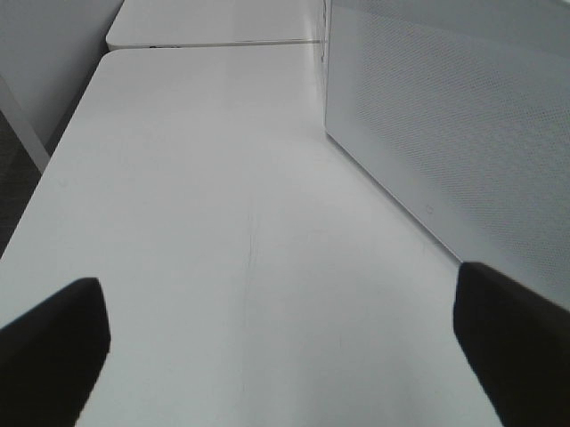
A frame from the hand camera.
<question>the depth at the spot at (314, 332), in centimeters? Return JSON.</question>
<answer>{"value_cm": 38}</answer>
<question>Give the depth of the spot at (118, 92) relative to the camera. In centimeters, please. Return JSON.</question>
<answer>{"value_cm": 63}</answer>
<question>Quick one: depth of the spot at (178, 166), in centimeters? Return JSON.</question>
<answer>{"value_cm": 52}</answer>
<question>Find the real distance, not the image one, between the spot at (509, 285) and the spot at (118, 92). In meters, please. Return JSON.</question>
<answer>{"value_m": 0.62}</answer>
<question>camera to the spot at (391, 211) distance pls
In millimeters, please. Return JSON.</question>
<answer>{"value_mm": 463}</answer>
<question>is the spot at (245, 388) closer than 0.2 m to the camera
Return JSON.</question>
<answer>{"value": false}</answer>
